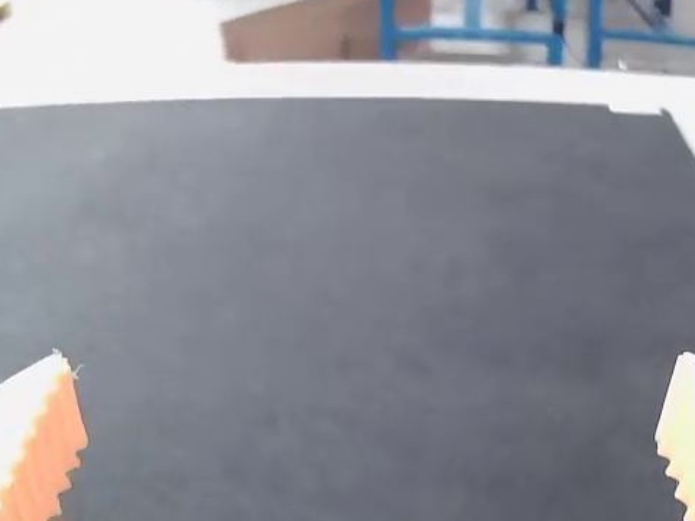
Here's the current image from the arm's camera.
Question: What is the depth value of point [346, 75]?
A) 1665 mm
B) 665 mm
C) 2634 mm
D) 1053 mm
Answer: D) 1053 mm

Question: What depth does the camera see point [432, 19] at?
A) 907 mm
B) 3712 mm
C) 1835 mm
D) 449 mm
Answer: B) 3712 mm

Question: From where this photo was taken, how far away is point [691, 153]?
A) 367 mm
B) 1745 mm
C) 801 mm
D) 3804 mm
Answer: C) 801 mm

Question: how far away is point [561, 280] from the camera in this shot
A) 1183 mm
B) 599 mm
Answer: B) 599 mm

